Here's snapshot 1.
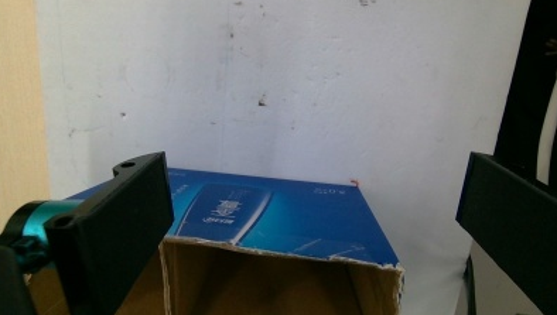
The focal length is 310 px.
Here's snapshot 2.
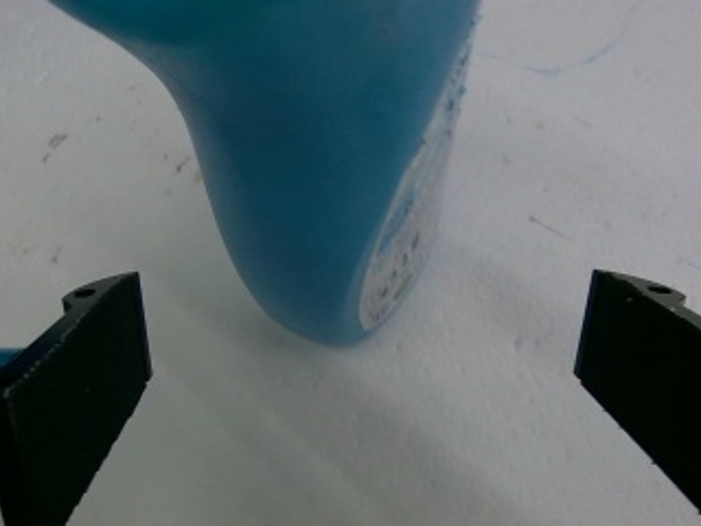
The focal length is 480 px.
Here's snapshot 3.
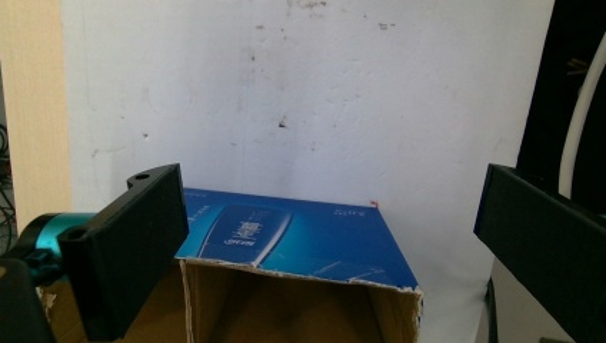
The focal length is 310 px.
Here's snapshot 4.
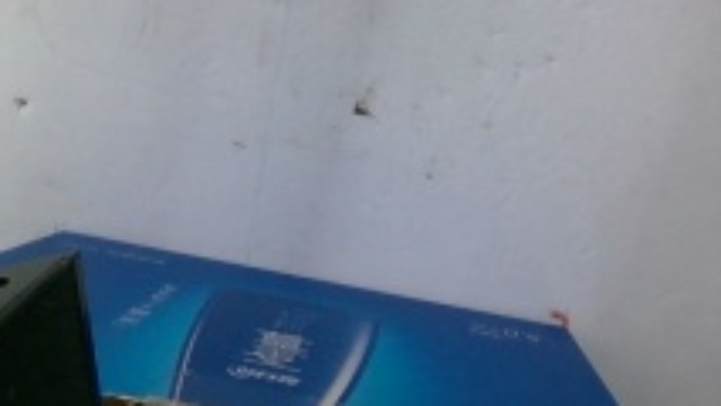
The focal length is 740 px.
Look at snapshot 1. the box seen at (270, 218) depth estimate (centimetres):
23.5
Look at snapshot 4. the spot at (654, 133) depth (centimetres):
33.4
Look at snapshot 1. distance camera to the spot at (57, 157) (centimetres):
36.2
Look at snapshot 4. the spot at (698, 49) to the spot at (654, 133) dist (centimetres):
4.0
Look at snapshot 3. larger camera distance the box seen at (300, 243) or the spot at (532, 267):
box seen at (300, 243)
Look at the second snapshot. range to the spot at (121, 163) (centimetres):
20.4
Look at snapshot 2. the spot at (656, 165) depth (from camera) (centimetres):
19.4
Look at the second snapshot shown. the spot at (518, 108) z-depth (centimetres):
20.6
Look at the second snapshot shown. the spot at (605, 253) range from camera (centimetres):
18.2
